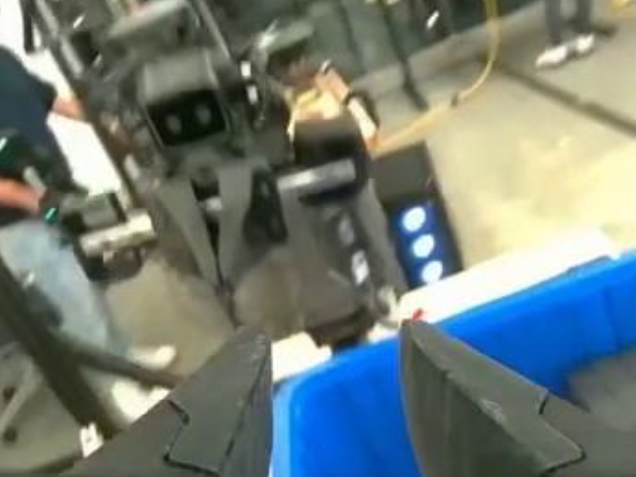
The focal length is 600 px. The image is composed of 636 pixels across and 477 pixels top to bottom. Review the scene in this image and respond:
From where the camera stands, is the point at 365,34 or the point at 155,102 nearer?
the point at 155,102

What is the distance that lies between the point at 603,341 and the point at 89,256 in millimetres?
462

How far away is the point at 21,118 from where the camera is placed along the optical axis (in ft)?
5.605

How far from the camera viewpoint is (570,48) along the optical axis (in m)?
4.083

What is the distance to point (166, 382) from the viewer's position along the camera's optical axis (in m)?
0.786

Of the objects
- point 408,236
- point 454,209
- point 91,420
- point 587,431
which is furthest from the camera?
point 454,209

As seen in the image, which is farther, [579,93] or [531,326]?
[579,93]

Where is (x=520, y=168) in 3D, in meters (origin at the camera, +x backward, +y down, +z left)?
(-3.102, -0.357, -1.027)

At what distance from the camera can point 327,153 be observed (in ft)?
1.193

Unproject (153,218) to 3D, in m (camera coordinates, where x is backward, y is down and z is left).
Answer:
(-0.346, -0.012, 0.096)

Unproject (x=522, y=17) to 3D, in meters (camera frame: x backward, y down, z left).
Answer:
(-4.462, -1.623, -1.495)

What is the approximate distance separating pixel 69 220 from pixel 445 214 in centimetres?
197.9

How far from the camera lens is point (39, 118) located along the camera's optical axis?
176.0 cm

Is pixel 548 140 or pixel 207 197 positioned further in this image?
pixel 548 140

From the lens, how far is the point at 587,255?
88.5 centimetres

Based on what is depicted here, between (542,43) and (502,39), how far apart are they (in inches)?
16.35

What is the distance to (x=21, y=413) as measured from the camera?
2.700 metres

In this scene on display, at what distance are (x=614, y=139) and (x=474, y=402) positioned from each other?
3278 mm

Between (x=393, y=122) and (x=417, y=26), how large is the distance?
80.9 cm

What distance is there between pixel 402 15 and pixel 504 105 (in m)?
1.146

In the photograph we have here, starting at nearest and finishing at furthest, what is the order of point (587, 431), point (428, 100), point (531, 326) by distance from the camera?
1. point (587, 431)
2. point (531, 326)
3. point (428, 100)

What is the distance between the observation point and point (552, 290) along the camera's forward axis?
1.801 feet

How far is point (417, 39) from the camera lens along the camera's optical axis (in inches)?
179.61
